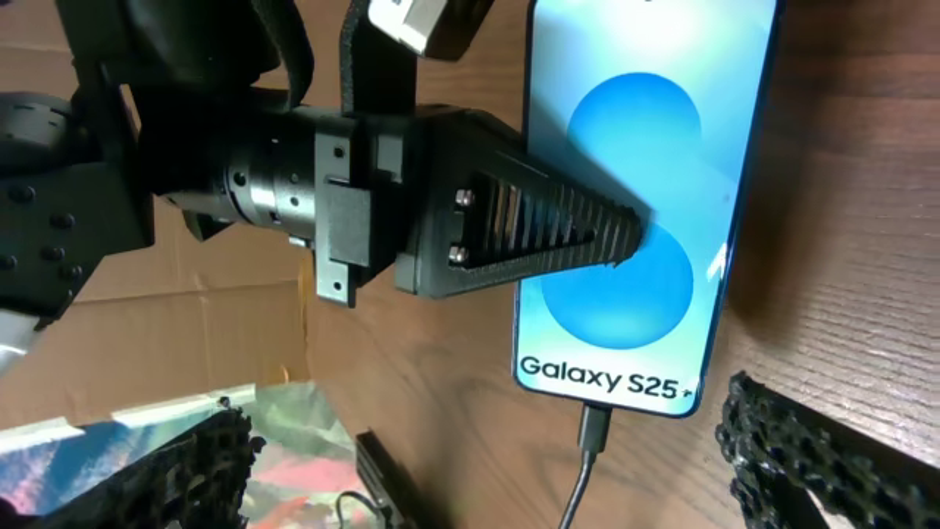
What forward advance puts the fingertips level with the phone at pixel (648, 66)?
9.3 cm in the pointing direction.
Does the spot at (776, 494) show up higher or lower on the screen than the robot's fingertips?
In the picture, the spot at (776, 494) appears lower than the robot's fingertips.
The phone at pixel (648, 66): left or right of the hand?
Should be right.
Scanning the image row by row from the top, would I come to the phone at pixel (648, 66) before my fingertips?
Yes.
